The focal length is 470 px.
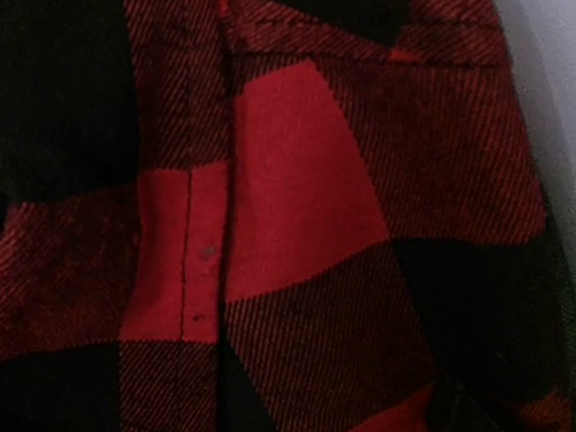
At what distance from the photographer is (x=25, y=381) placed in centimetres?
7.8

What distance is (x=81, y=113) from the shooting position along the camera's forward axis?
7.5 centimetres

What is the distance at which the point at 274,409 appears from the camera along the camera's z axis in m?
0.086

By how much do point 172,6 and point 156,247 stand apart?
0.152 ft

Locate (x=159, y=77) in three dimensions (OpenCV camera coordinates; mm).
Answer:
(-23, -25, 81)

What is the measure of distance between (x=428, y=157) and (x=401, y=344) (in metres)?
0.036

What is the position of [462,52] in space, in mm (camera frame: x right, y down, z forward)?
(33, -29, 78)

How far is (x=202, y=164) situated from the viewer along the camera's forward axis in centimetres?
8.3

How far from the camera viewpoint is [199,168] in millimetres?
83

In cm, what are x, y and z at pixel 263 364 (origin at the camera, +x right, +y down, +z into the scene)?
(-0.4, 2.8, 8.5)

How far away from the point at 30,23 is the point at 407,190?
7.5 centimetres

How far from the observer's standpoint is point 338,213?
84 mm

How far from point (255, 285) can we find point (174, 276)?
0.015m

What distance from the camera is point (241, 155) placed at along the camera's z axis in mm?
84

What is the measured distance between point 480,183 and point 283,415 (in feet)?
0.188

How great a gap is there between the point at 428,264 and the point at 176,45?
63 millimetres

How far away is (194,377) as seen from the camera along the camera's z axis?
0.281 ft

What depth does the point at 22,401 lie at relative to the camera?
78 millimetres
